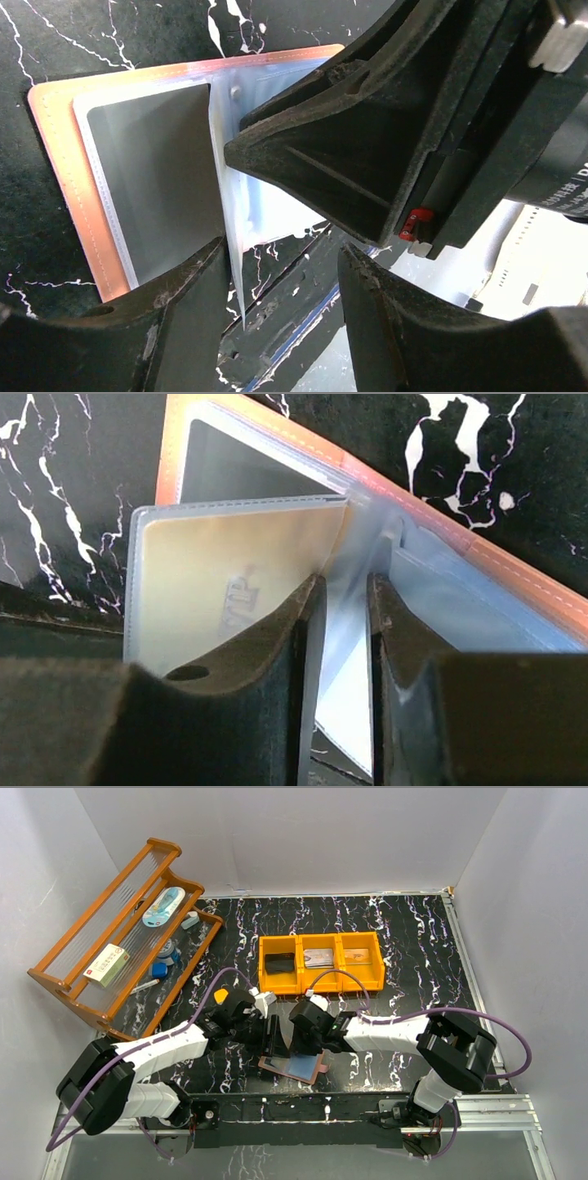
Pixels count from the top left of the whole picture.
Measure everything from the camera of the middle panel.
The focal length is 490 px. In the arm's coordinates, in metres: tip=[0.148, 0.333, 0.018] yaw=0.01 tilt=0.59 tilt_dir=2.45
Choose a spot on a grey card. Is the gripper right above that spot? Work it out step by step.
Grey card: at (230, 460)
Going straight down, the gripper lands at: (346, 580)
Gap right in the image ≈ -0.040 m
Gap up in the image ≈ 0.033 m
Image right, in the arm's axes = (cos(yaw), sin(yaw)) = (cos(0.01), sin(0.01)) = (1.000, 0.010)
Image up, in the arm's axes = (-sin(yaw), cos(yaw)) = (-0.010, 1.000)
Move = gap right × image right + gap up × image up = -0.040 × (1.000, 0.010) + 0.033 × (-0.010, 1.000) = (-0.040, 0.033) m
Target = tip + move = (0.148, 0.333) + (-0.040, 0.033) = (0.108, 0.366) m
Distance to move = √((-0.040)² + 0.033²) = 0.052 m
Lined up (within 0.02 m)? 0.052 ≥ 0.02, so no
